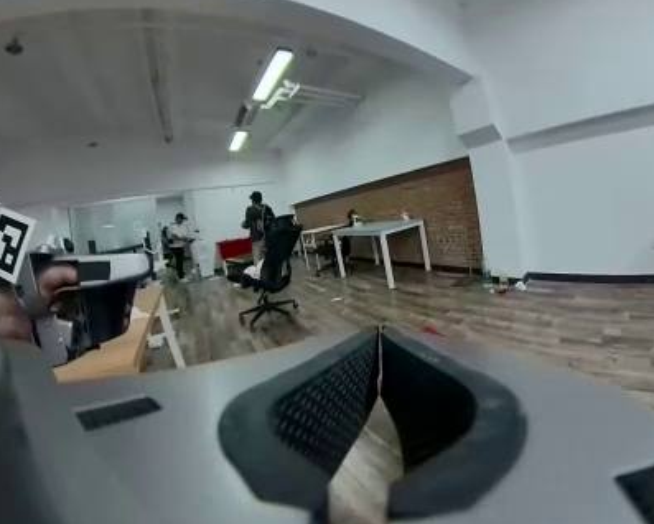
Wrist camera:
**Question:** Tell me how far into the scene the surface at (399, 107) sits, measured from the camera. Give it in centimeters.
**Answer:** 280.9 centimeters.

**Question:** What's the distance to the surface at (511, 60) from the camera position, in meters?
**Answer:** 1.384 meters.

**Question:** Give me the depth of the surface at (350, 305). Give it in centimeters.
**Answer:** 278.2 centimeters.

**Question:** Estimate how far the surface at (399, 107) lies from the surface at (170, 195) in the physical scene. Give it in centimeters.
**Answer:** 557.8 centimeters.

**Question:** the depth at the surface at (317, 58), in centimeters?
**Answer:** 272.4 centimeters.

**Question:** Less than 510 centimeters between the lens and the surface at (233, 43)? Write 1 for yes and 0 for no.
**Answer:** 1

